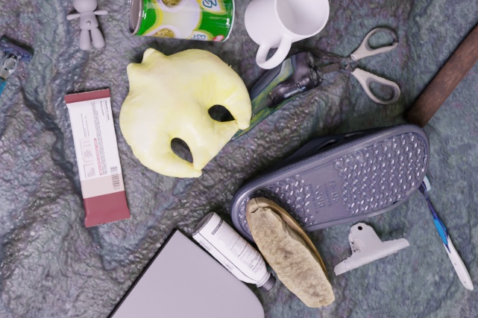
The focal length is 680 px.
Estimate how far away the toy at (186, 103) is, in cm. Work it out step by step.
Edge pixels: (119, 115), (251, 114)
Actual size parallel to the image plane ~ 15.9 cm
Size in pixels = sqrt((251 - 119)**2 + (115 - 114)**2) = 132 px
Distance = focal length * actual size / size in pixels = 680 * 15.9 / 132 = 81.9 cm
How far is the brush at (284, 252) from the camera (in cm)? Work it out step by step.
Edge pixels: (253, 197), (327, 305)
Actual size parallel to the image plane ~ 16.0 cm
Size in pixels = sqrt((327 - 253)**2 + (305 - 197)**2) = 131 px
Distance = focal length * actual size / size in pixels = 680 * 16.0 / 131 = 83.1 cm
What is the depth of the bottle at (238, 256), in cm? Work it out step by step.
Edge pixels: (199, 221), (273, 287)
Actual size parallel to the image plane ~ 12.1 cm
Size in pixels = sqrt((273 - 199)**2 + (287 - 221)**2) = 99 px
Distance = focal length * actual size / size in pixels = 680 * 12.1 / 99 = 83.1 cm
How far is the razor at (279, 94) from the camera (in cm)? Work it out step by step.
Edge pixels: (234, 135), (321, 79)
Actual size parallel to the image plane ~ 13.1 cm
Size in pixels = sqrt((321 - 234)**2 + (135 - 79)**2) = 103 px
Distance = focal length * actual size / size in pixels = 680 * 13.1 / 103 = 86.5 cm
